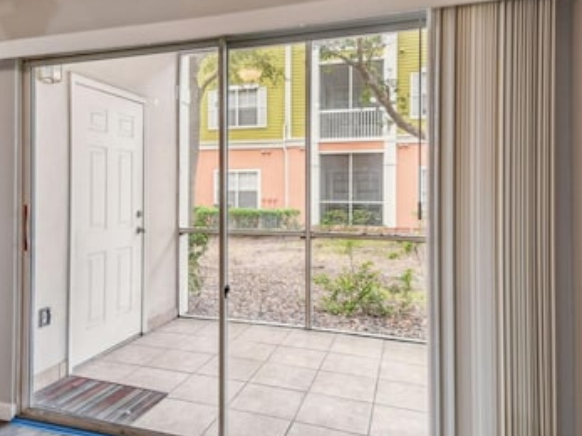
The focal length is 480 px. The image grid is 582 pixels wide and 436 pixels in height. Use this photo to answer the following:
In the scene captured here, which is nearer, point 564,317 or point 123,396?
point 564,317

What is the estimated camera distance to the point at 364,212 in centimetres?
387

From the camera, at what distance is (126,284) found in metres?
3.38

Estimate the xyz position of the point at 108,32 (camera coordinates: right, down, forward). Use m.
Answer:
(-0.92, -0.93, 2.25)

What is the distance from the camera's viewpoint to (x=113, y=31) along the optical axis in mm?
2244

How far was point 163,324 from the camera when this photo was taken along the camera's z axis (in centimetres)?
343

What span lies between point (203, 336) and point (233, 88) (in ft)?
5.71

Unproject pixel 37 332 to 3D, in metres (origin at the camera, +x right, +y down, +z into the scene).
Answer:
(-1.51, 0.68, 2.77)

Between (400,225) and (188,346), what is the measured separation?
5.89ft

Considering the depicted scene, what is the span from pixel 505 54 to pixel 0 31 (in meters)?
2.56

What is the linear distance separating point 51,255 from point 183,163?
100 cm

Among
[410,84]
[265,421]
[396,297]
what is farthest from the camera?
[396,297]

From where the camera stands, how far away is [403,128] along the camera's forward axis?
3.55 metres

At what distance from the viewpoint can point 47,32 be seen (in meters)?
2.43

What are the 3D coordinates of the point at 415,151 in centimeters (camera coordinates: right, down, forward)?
(87, -49, 358)

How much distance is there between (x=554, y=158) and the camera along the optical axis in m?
1.85

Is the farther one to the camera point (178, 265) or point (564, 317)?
point (178, 265)

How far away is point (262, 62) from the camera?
122 inches

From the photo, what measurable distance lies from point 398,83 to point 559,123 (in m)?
1.64

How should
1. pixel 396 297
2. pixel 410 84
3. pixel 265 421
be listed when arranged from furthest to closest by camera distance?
pixel 396 297, pixel 410 84, pixel 265 421

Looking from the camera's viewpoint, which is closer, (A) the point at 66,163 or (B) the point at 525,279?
(B) the point at 525,279

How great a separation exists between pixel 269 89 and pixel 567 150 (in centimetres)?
198

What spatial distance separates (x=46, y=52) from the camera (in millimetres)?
2346
